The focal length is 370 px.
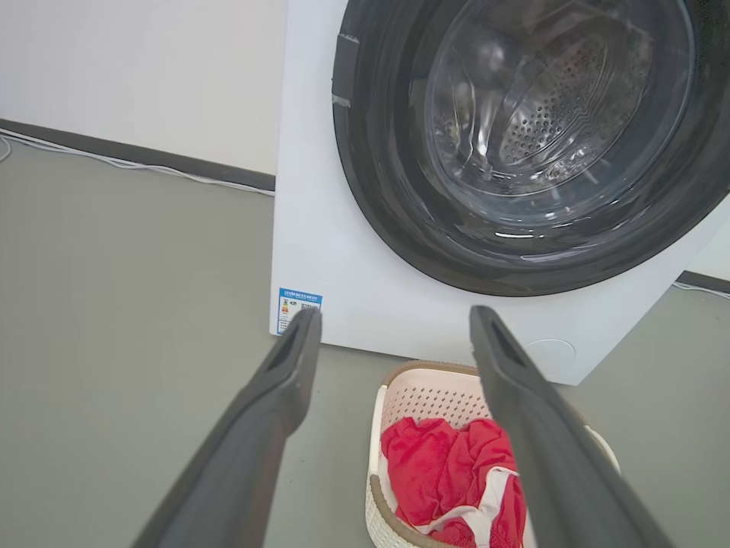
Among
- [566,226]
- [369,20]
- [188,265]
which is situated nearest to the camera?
[369,20]

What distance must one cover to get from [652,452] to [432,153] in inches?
25.72

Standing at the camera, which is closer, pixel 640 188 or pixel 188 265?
pixel 640 188

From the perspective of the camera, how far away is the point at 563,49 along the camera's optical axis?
14.93 inches

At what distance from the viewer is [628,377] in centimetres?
73.4

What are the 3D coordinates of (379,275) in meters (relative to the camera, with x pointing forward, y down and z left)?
(0.555, 0.002, -0.021)

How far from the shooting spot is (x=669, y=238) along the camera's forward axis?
0.442m

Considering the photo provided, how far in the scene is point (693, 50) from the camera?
13.25 inches

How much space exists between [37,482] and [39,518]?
1.85 inches

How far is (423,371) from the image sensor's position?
0.517m

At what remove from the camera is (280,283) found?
0.587m

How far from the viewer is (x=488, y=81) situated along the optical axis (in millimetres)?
406

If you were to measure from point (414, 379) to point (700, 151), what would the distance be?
0.452 metres

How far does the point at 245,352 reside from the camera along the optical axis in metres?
0.658

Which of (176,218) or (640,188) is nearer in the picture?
(640,188)

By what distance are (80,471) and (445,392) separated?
481 millimetres

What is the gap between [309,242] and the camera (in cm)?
52.9

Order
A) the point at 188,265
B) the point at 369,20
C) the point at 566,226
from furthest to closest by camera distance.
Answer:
the point at 188,265 > the point at 566,226 > the point at 369,20

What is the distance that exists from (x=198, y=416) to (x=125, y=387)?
0.123 metres

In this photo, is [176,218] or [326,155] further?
[176,218]

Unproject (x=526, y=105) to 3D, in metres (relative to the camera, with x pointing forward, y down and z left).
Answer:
(0.422, -0.202, -0.193)

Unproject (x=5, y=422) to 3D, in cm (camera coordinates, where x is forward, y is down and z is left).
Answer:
(52.1, 19.9, 48.0)

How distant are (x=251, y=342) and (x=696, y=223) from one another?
0.692 metres
